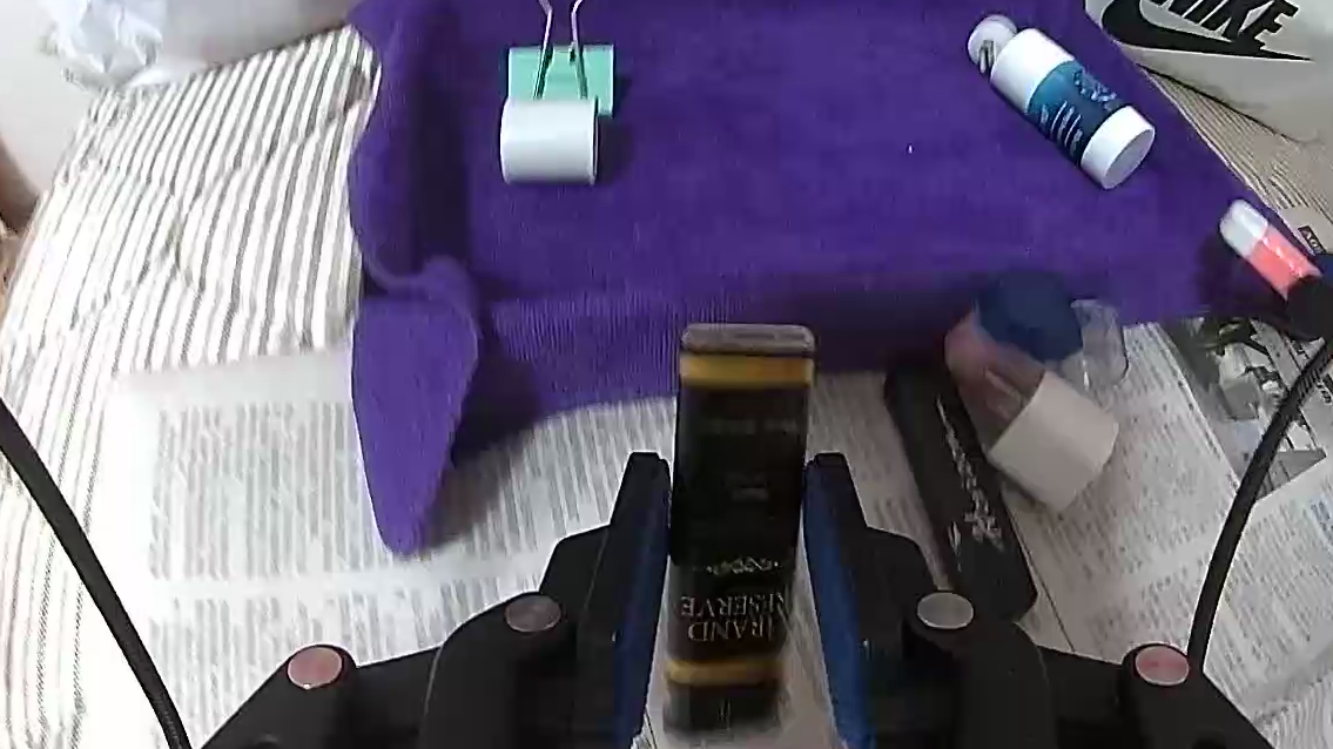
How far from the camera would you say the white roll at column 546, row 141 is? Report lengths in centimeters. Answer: 22.5
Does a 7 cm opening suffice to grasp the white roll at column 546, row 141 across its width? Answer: yes
